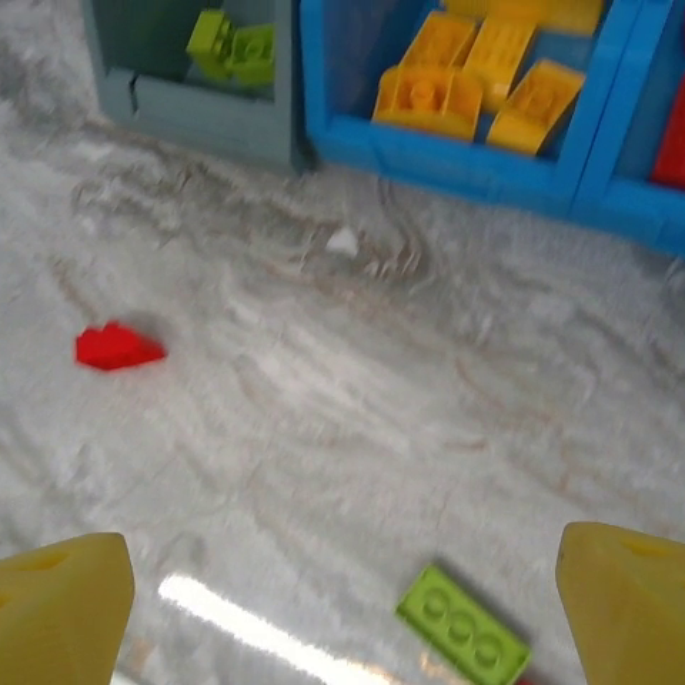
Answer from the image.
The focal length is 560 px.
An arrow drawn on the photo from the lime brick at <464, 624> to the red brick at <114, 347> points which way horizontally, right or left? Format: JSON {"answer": "left"}
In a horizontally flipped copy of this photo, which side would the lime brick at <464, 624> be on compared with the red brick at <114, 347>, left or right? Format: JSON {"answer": "left"}
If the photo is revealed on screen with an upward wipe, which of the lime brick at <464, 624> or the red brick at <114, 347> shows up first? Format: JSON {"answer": "the lime brick"}
